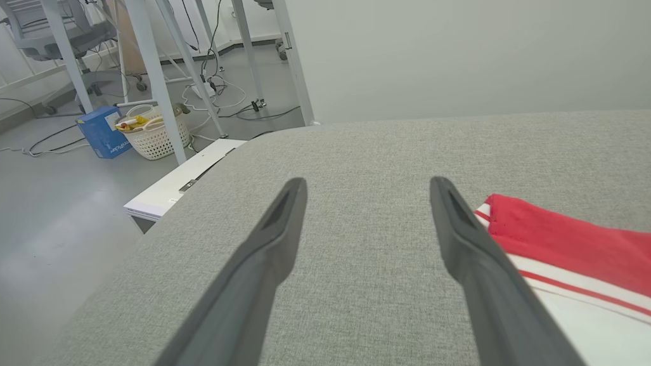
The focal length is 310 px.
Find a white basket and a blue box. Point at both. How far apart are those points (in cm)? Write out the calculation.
White basket: at (149, 139), depth ≈ 129.1 cm
Blue box: at (109, 143), depth ≈ 141.6 cm
Gap in the image plane ≈ 27.8 cm
Depth gap = 141.6 - 129.1 = 12.5 cm
Straight-line distance = √(gap in the image plane² + depth gap²) = √(27.8² + 12.5²) = 30.5 cm
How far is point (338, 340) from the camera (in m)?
0.20
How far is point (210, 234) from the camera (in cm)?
30.9
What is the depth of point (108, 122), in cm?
138.8
